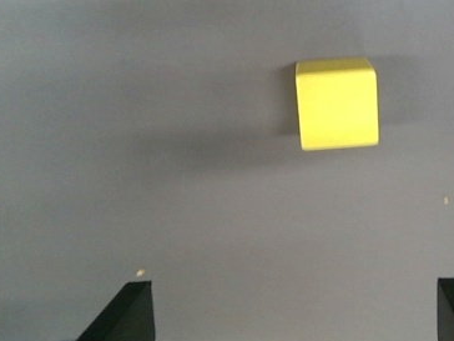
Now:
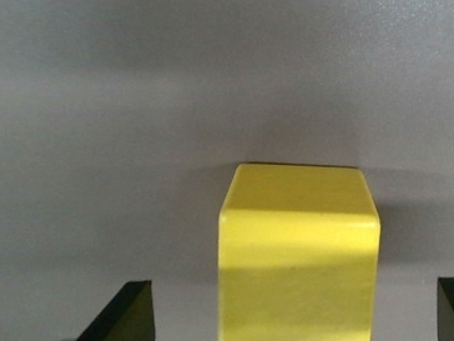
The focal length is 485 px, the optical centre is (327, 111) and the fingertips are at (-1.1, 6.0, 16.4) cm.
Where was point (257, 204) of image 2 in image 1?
[313, 70]
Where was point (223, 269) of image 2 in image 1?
[300, 104]
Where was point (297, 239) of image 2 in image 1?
[335, 84]
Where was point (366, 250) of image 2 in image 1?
[370, 86]
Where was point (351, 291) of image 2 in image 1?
[366, 108]
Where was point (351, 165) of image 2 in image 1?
[359, 55]
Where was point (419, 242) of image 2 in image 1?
[409, 105]
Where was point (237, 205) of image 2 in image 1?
[303, 71]
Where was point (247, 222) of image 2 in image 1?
[309, 79]
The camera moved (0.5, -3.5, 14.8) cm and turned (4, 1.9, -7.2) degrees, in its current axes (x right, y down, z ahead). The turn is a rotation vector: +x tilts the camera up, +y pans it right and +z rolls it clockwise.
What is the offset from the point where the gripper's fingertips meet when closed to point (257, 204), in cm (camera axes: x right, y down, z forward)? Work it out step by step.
Match in image 1: (313, 70)
Lens distortion: small
Without the rotation = (313, 70) rotated by (-4, -1.9, 7.2) degrees = (300, 101)
Parallax in y = 101 − 204 = -103 px
Pixels from centre = 101 − 111 = -10 px
Depth = (focal length × move down − pixels from centre × move ahead) ÷ parallax = (485 × (-3.5) − (-10) × 14.8) ÷ (-103) = (-1697.5 − (-148)) ÷ (-103) = -1549.5 ÷ (-103) = 15.0 cm
Right of the camera = (x − centre x) × depth ÷ focal length = (257 − 327) × 15.0 ÷ 485 = -2.2 cm
Down from the camera = (y − centre y) × depth ÷ focal length = (204 − 111) × 15.0 ÷ 485 = 2.9 cm
From the fingertips = (right, down, depth) − fingertips = (-2.2, 2.9, 15.0) − (-1.1, 6.0, 16.4) = (-1.1, -3.1, -1.4) cm
Would the fingertips close on that exact spot? no
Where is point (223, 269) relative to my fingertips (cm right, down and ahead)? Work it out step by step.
Match in image 1: (300, 104)
Lens distortion: small
Without the rotation = (300, 104) rotated by (-4, -1.9, 7.2) degrees = (283, 133)
Parallax in y = 133 − 269 = -136 px
Pixels from centre = 133 − 111 = 22 px
Depth = (focal length × move down − pixels from centre × move ahead) ÷ parallax = (485 × (-3.5) − 22 × 14.8) ÷ (-136) = (-1697.5 − 325.6) ÷ (-136) = -2023.1 ÷ (-136) = 14.9 cm
Right of the camera = (x − centre x) × depth ÷ focal length = (223 − 327) × 14.9 ÷ 485 = -3.2 cm
Down from the camera = (y − centre y) × depth ÷ focal length = (269 − 111) × 14.9 ÷ 485 = 4.9 cm
From the fingertips = (right, down, depth) − fingertips = (-3.2, 4.9, 14.9) − (-1.1, 6.0, 16.4) = (-2.1, -1.1, -1.5) cm
Would the fingertips close on that exact spot? maybe
